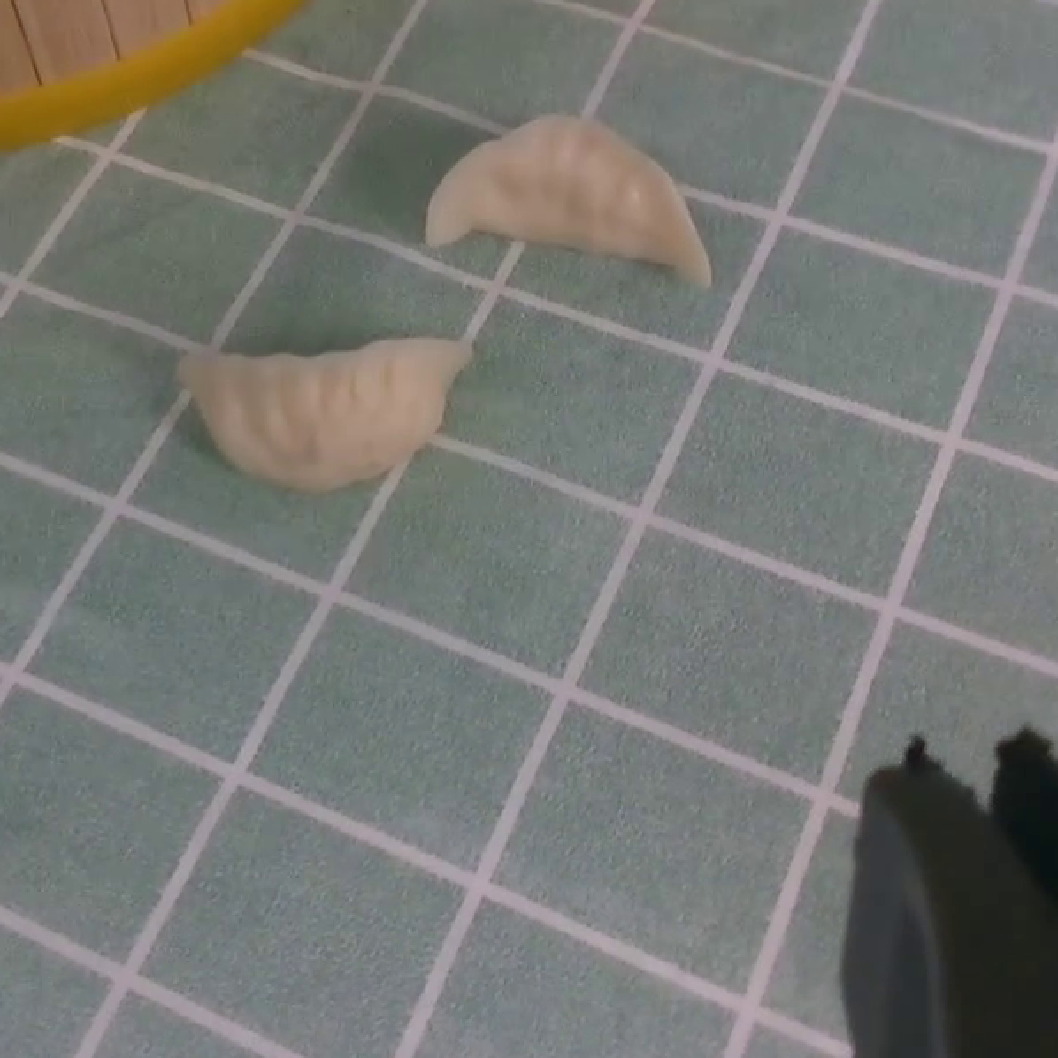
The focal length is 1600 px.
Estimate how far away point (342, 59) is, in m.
0.38
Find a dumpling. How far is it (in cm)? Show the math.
Pixel: (559, 186)
Edge pixels: (448, 173), (688, 208)
Size in pixels = √((688 - 448)² + (208 - 173)²) = 243 px
Physical size ≈ 5.0 cm
Distance = focal length × physical size / size in pixels = 1600 × 5.0 / 243 = 32.9 cm
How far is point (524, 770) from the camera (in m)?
0.29
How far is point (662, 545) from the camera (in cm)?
31.0
